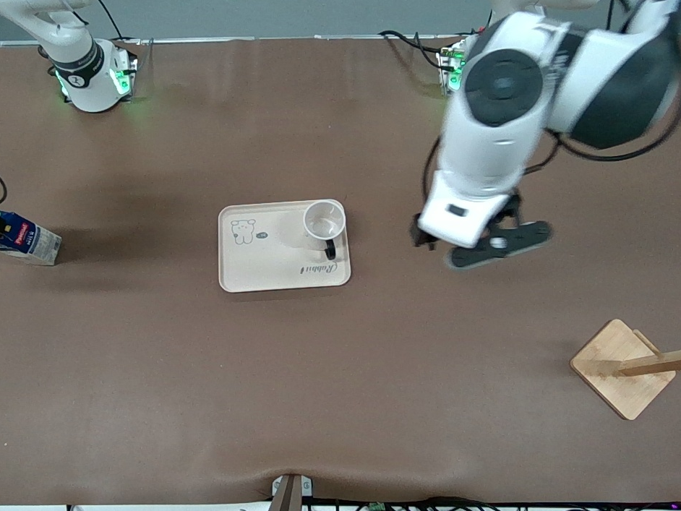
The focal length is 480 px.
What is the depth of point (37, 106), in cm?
128.8
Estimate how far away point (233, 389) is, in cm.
102.4
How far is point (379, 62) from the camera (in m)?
1.32
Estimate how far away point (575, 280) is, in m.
1.09
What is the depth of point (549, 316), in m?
1.07
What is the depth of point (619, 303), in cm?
107.4
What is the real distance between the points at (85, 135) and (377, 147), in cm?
76.7
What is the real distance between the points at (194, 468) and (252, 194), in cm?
63.3
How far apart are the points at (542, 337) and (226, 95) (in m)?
0.98
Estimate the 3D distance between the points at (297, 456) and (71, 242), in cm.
72.2
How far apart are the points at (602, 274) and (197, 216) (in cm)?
96.1
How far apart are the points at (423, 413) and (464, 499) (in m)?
0.17
